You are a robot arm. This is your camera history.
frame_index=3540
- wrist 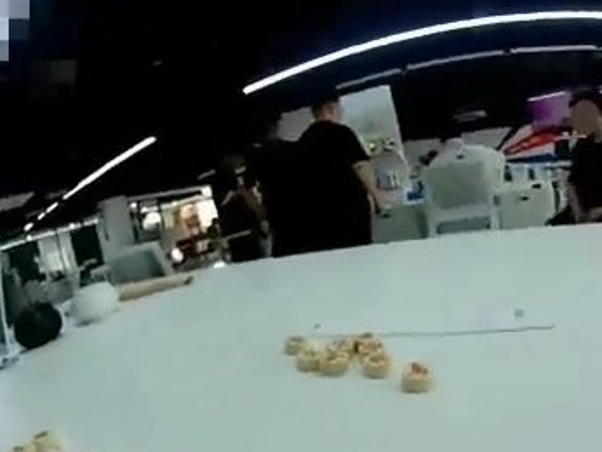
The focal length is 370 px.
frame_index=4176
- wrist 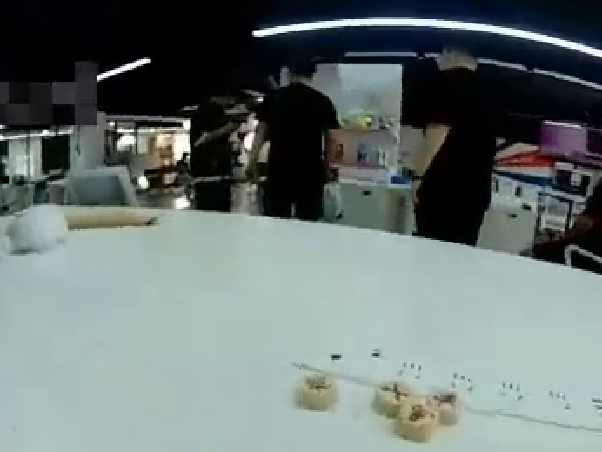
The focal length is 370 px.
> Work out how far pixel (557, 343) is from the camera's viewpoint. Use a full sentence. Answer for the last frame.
Along the camera's viewing axis, pixel (557, 343) is 0.31m out.
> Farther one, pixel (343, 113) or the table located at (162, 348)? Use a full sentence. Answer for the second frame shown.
Seen from the camera, of pixel (343, 113) and the table located at (162, 348) the further one is pixel (343, 113).
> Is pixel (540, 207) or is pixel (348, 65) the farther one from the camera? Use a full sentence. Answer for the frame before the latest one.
Of pixel (540, 207) and pixel (348, 65), the one farther from the camera is pixel (348, 65).
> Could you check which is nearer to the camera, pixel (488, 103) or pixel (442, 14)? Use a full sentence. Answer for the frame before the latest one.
Between pixel (488, 103) and pixel (442, 14), the one closer to the camera is pixel (442, 14).
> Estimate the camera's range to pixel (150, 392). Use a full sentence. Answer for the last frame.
Measured from the camera, pixel (150, 392) is 0.22m away.
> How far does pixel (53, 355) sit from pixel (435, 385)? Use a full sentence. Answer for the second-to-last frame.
In the real scene, pixel (435, 385) and pixel (53, 355) are separated by 0.68m, point to point.
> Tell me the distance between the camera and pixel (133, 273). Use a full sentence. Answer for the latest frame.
The camera sees pixel (133, 273) at a depth of 0.48m.
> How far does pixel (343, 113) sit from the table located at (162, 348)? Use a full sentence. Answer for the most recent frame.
Pixel (343, 113) lies at a distance from the table located at (162, 348) of about 3.90m.
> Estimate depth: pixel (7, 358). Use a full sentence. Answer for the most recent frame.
Pixel (7, 358) appears at a camera distance of 0.24m.
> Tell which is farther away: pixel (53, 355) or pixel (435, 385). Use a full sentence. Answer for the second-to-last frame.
Between pixel (435, 385) and pixel (53, 355), the one that lies farther from the camera is pixel (53, 355).
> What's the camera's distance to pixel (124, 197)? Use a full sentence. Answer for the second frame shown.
The image puts pixel (124, 197) at a depth of 1.35m.
